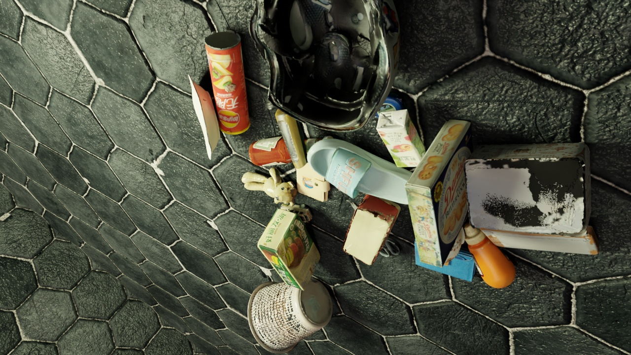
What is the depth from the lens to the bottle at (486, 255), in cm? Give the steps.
Edge pixels: (463, 227), (513, 280)
Physical size across the line of sight ≈ 14.8 cm
Size in the image = √((513 − 463)² + (280 − 227)²) = 73 px
Focal length ≈ 450 px
Distance from the camera = focal length × physical size ÷ size in the image = 450 × 14.8 ÷ 73 = 91.2 cm
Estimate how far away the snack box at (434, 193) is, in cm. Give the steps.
Edge pixels: (447, 120), (438, 267)
Physical size across the line of sight ≈ 25.0 cm
Size in the image = √((447 − 438)² + (267 − 120)²) = 147 px
Distance from the camera = focal length × physical size ÷ size in the image = 450 × 25.0 ÷ 147 = 76.5 cm
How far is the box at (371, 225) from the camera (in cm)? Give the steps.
Edge pixels: (384, 199), (356, 258)
Physical size across the line of sight ≈ 14.8 cm
Size in the image = √((384 − 356)² + (258 − 199)²) = 65 px
Distance from the camera = focal length × physical size ÷ size in the image = 450 × 14.8 ÷ 65 = 102.5 cm
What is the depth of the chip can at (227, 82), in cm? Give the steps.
Edge pixels: (221, 31), (235, 135)
Physical size across the line of sight ≈ 21.6 cm
Size in the image = √((235 − 221)² + (135 − 31)²) = 105 px
Distance from the camera = focal length × physical size ÷ size in the image = 450 × 21.6 ÷ 105 = 92.6 cm
